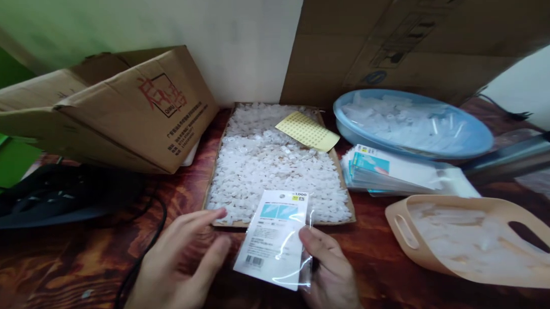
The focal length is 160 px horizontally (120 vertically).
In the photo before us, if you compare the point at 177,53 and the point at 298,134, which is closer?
the point at 177,53

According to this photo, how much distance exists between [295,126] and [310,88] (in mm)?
291

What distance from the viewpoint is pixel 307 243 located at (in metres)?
0.190

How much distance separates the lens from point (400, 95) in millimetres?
538

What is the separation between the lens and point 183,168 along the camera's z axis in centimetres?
35.6

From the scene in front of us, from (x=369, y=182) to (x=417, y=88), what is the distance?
49.1cm

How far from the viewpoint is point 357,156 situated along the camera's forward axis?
1.135ft

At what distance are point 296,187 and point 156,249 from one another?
0.824 feet

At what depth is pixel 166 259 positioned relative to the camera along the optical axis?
13.1cm

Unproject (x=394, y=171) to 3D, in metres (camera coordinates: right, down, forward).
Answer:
(0.227, 0.045, 0.329)

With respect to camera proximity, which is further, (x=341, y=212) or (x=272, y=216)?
(x=341, y=212)

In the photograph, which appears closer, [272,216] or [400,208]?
[272,216]

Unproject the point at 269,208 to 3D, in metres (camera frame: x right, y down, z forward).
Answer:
(-0.011, 0.113, 0.246)

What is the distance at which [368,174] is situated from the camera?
1.056 feet

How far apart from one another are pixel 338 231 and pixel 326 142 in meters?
0.264

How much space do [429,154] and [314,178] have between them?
222 mm

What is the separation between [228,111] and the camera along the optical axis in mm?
512

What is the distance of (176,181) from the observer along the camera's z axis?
327 mm

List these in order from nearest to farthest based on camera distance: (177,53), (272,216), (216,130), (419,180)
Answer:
(272,216)
(177,53)
(419,180)
(216,130)

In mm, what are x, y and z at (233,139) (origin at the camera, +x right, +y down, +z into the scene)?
(-112, -52, 404)

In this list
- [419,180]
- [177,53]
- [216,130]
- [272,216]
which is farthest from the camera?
[216,130]

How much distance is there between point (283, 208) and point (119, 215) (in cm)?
30.6

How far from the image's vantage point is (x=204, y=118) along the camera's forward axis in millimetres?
386
